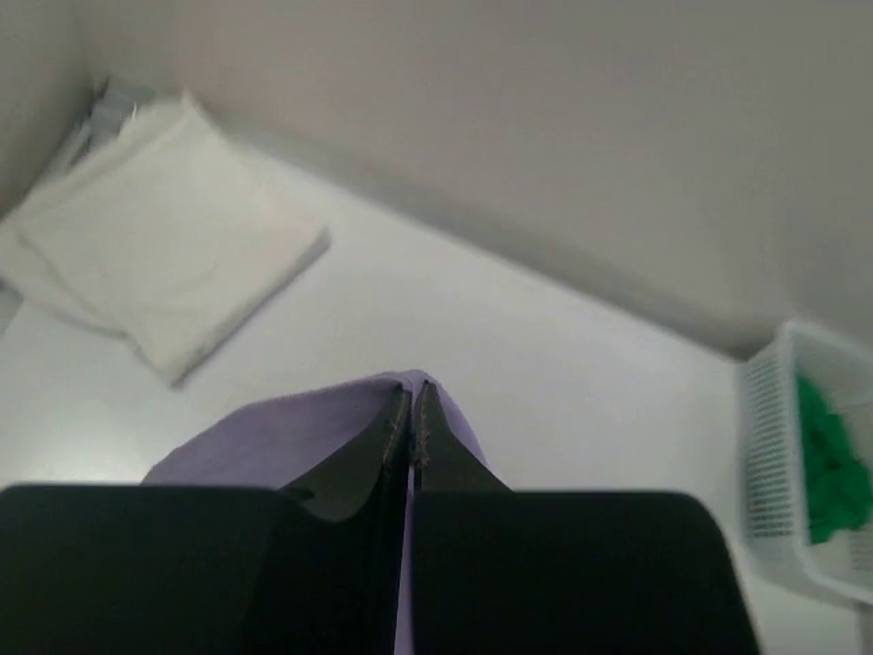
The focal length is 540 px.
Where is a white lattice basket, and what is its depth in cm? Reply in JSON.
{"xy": [838, 565], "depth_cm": 75.7}
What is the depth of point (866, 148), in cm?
47.4
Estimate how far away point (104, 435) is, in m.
0.48
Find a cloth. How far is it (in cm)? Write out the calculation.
Location: (161, 242)
Endpoints: (83, 322), (239, 156)
Span in the image = sqrt((239 - 83)^2 + (322 - 156)^2) = 228 px
Real span ≈ 23.4 cm
Distance from the camera = focal length * real span / span in the image = 540 * 23.4 / 228 = 55.4 cm
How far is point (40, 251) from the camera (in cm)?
48.1
